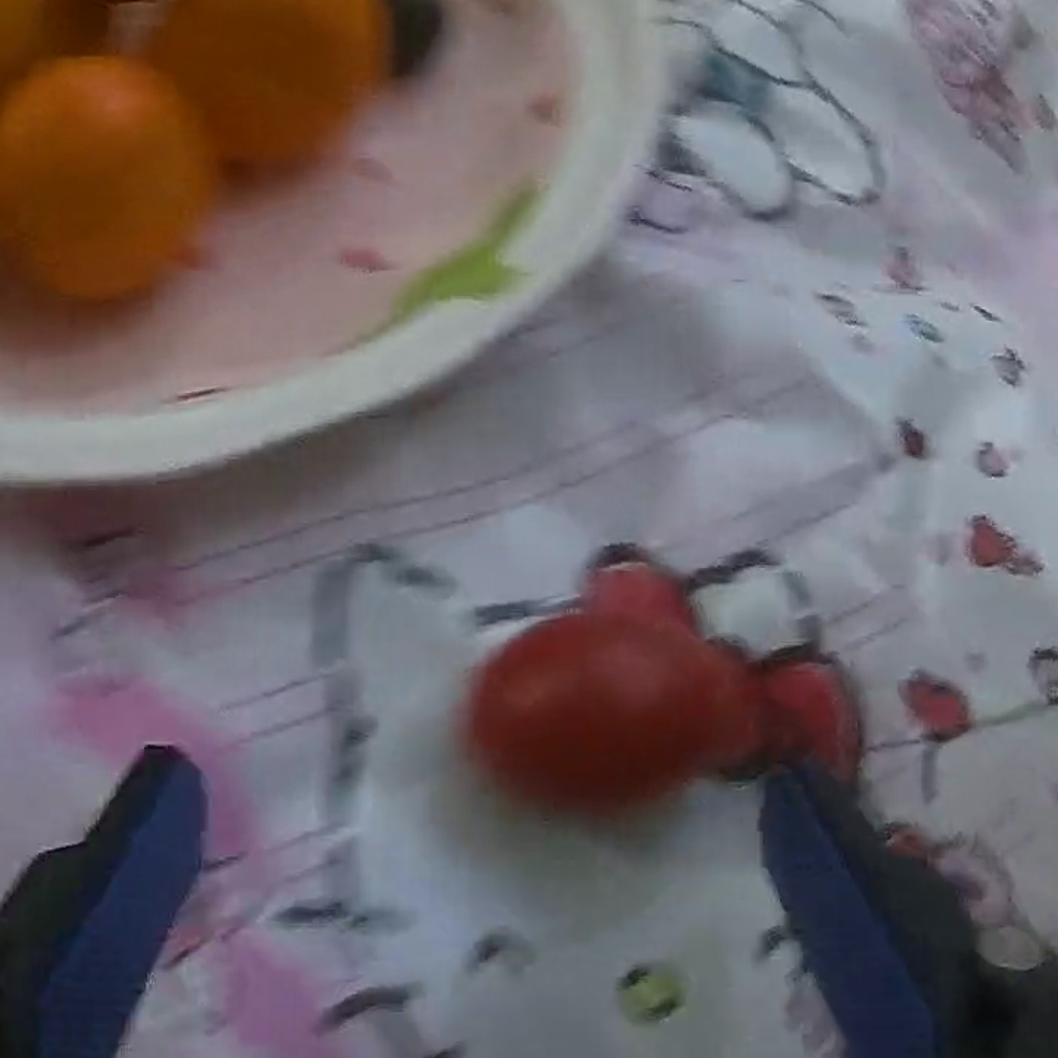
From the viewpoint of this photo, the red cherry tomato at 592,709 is 126 millimeters away.
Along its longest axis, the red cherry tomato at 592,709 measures 42 millimeters.
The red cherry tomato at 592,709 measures 30 millimeters across.
